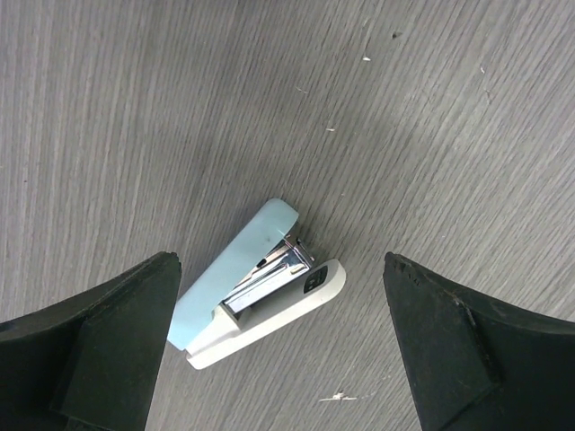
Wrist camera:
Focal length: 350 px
**Of pixel (506, 122) and pixel (14, 233), which sits deeper in the scene?**
pixel (14, 233)

**Is pixel (451, 98) in excess of 6cm from the lens?**
yes

**How far away does pixel (141, 412) sit from the point where this was shot? Round it.**
11cm

**Give me the depth of pixel (449, 123). Round it.**
16cm

**Does pixel (349, 75) fall at a range of less than 13cm from the camera?**
no

**Can you estimate how far pixel (506, 122) is from pixel (14, 233)? Round it.**
28cm

